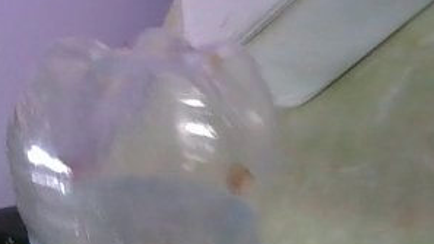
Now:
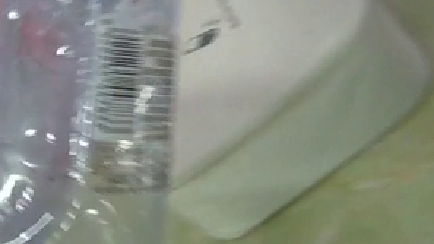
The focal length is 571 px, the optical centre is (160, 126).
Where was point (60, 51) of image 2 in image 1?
moved
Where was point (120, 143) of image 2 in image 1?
moved
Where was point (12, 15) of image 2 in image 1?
moved
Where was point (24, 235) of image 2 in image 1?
moved
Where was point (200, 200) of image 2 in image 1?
[259, 65]
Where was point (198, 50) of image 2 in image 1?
out of view
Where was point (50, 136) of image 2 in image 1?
moved
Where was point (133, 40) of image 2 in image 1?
moved
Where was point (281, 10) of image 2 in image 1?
out of view
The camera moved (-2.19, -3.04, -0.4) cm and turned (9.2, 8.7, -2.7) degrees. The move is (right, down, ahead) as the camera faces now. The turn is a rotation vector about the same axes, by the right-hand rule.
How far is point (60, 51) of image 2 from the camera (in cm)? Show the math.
Same point in image 1: it moved, so can't triangulate
Depth ≈ 14.4 cm
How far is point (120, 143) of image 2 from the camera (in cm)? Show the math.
Same point in image 1: it moved, so can't triangulate
Depth ≈ 14.5 cm
